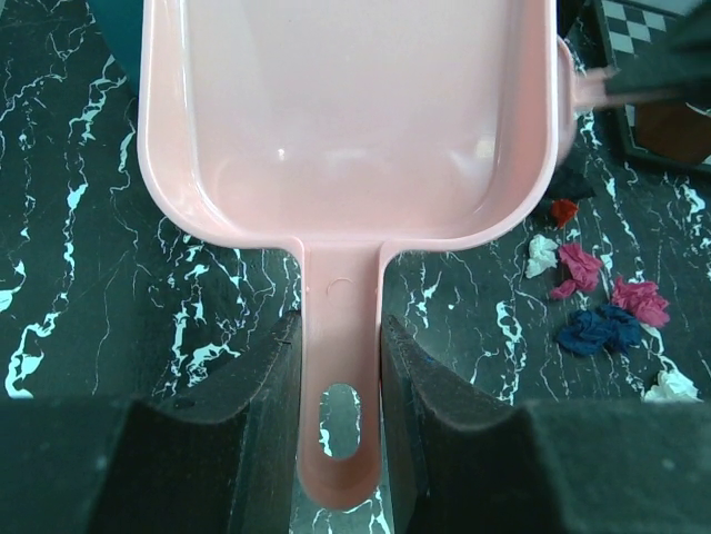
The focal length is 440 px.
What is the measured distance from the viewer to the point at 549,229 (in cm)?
50.1

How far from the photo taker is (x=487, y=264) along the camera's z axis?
0.47m

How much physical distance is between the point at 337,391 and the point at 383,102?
27.9cm

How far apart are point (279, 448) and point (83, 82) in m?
0.51

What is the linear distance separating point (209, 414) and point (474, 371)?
0.39 m

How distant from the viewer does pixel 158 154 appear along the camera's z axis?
144 mm

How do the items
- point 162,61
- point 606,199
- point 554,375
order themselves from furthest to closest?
point 606,199 → point 554,375 → point 162,61

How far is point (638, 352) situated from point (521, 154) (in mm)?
418

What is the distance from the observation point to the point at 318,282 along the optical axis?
14.1 cm

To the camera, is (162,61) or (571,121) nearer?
(162,61)

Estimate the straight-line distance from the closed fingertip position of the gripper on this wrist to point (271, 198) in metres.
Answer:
0.06

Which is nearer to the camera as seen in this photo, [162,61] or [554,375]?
[162,61]

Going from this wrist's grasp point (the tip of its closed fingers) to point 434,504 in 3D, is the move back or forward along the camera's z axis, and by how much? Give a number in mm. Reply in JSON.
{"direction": "back", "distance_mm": 83}

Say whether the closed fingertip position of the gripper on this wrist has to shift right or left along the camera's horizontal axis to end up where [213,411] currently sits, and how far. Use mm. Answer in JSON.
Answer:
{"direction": "left", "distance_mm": 19}

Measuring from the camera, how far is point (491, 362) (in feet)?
1.40

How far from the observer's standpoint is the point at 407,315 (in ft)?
1.40

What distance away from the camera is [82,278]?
380 millimetres

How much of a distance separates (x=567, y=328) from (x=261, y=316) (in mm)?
308

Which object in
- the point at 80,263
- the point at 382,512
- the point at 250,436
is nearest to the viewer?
the point at 250,436

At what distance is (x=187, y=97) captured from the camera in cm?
16.6

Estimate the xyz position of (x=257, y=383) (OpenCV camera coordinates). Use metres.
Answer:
(-0.018, 0.022, 0.085)

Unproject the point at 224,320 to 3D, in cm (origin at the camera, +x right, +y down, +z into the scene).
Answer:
(-11.0, 4.5, 39.1)

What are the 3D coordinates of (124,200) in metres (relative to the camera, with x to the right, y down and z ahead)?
(-0.214, -0.067, 0.415)

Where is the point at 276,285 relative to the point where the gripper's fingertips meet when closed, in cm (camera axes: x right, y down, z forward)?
(-6.5, -0.4, 26.3)

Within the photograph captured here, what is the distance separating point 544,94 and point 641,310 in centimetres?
41.8

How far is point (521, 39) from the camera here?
0.513ft

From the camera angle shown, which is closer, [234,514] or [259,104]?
[234,514]
